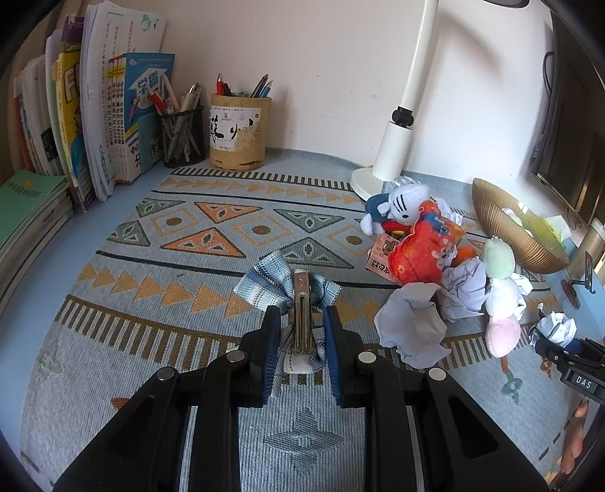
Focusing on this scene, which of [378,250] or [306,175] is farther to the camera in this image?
[306,175]

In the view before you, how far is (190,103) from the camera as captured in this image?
28.2cm

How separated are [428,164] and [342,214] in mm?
291

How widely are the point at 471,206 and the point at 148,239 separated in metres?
0.582

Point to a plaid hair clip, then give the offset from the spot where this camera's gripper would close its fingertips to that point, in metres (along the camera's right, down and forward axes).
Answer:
[298,302], offset (0.000, -0.009, -0.011)

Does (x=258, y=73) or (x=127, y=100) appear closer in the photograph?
(x=127, y=100)

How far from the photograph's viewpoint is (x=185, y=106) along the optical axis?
280 millimetres

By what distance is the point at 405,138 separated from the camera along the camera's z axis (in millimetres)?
309

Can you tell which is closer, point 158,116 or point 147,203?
point 147,203

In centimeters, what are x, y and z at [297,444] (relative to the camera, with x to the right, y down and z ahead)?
(-0.1, 10.8, 9.8)

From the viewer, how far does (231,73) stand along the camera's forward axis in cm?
30.6

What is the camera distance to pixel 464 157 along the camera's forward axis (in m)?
0.391

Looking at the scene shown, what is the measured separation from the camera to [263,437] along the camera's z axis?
99mm

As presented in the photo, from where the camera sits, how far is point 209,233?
0.731 feet

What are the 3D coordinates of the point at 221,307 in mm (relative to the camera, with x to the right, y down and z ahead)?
(-58, 40, 162)

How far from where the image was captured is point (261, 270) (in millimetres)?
136

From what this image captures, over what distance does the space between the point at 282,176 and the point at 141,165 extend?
0.243 meters

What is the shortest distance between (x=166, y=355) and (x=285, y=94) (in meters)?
0.410
